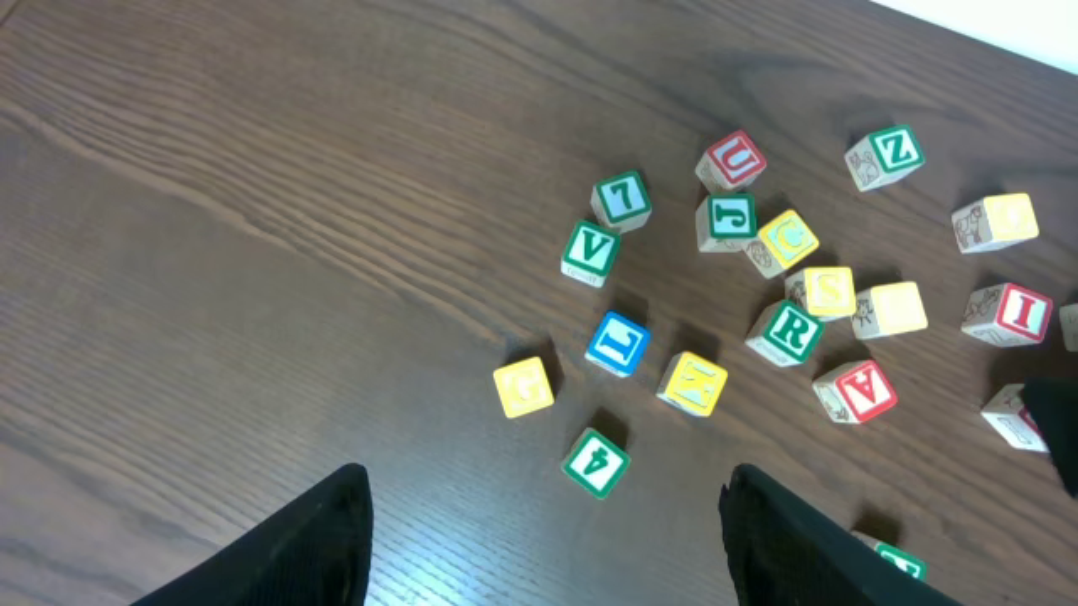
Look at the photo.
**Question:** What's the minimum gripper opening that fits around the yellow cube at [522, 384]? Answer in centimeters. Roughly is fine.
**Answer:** 3

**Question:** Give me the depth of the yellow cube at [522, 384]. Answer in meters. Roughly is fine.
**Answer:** 0.33

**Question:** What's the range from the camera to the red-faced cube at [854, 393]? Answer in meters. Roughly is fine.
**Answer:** 0.33

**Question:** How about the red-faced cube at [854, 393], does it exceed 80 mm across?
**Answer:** no

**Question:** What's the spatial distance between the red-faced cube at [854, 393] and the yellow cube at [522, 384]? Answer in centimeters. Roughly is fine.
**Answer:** 20

